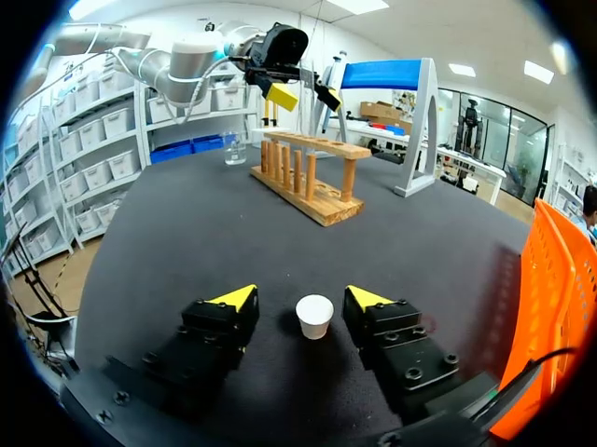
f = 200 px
The direct distance between the point at (273, 110) and the stopper at (314, 317) works out to 225.7 centimeters.
As the crow flies, the point at (331, 233) to the point at (400, 240) is 7.9 centimeters.
By my estimate, the stopper at (314, 317) is 9.8 centimeters from the camera.
Measured from the camera, the point at (402, 227) is 22.1 centimeters away.
In camera coordinates, the point at (281, 250) has a depth of 18.8 centimeters.
Measured from the camera, the point at (400, 240) is 19.9 centimeters away.
From the camera's viewpoint, the farther of the point at (419, 262) and the point at (331, 233) is the point at (331, 233).
